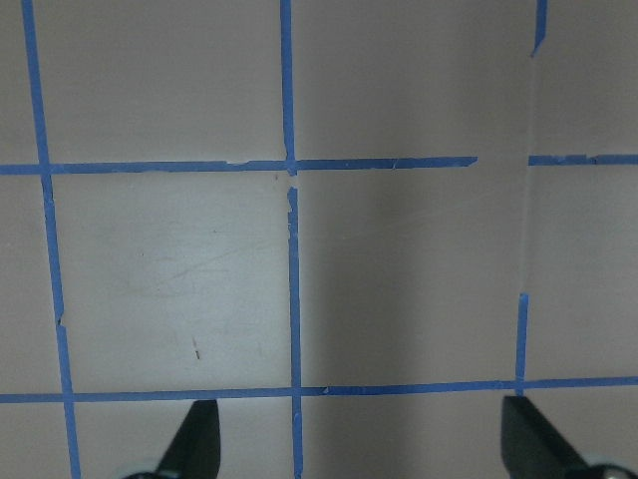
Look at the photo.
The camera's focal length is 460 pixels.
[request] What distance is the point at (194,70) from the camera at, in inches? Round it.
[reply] 17 inches or so.
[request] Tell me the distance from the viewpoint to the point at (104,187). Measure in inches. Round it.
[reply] I'd estimate 18 inches.
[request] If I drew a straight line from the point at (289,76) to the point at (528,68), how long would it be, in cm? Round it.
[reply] Close to 23 centimeters.
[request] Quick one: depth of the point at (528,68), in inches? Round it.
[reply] Maybe 18 inches.
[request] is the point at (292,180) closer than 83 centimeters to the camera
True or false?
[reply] True.
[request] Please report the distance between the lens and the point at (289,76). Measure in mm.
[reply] 441 millimeters from the camera.
